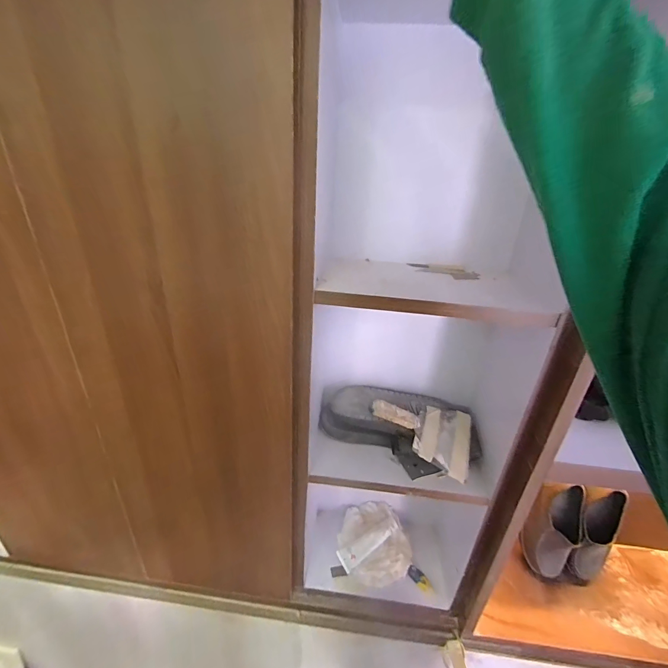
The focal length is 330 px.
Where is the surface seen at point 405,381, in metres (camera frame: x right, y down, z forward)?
(0.161, 0.105, 0.737)

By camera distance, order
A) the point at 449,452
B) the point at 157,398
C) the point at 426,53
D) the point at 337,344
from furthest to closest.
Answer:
the point at 337,344 → the point at 449,452 → the point at 157,398 → the point at 426,53

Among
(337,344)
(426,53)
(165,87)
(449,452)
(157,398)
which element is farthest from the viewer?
(337,344)

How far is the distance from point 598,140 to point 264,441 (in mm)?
535

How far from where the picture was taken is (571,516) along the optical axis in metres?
0.75

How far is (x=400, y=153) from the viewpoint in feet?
1.79

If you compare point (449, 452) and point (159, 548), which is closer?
point (449, 452)

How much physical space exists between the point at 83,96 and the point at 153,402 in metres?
0.41

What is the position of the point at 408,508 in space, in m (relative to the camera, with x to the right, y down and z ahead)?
(0.203, 0.473, 0.895)

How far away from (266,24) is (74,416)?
65.5cm

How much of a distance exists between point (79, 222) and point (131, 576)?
80.1 cm

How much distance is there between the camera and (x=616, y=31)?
17.1cm

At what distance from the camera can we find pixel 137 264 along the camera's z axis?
17.23 inches

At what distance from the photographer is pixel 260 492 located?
23.85 inches

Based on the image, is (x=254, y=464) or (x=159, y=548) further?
(x=159, y=548)

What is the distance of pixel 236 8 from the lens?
0.31 metres

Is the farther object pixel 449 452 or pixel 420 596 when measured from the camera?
pixel 420 596

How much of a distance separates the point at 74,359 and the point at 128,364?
0.292 feet

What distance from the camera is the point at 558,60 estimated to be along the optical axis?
7.29 inches

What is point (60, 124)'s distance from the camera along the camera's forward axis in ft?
1.24

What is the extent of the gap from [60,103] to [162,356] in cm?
32.1

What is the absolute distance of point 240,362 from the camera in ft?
1.59

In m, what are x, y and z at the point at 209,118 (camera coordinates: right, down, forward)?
(-0.133, -0.232, 0.355)
